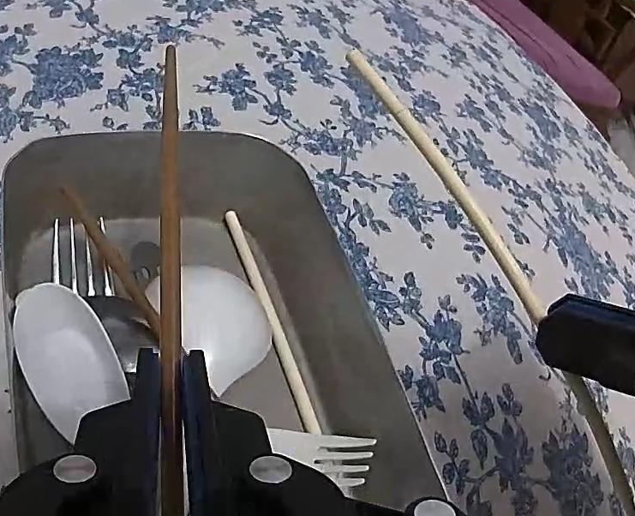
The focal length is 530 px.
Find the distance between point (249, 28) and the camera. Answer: Point (249, 28) sits about 0.400 m away.
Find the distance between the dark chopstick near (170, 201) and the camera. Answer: The dark chopstick near (170, 201) sits about 0.140 m away.
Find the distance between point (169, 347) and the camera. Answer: Point (169, 347) sits about 0.124 m away.
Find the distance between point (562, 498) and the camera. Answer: Point (562, 498) sits about 0.237 m away.
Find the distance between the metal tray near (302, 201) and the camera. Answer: The metal tray near (302, 201) sits about 0.221 m away.
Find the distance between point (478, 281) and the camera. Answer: Point (478, 281) sits about 0.307 m away.
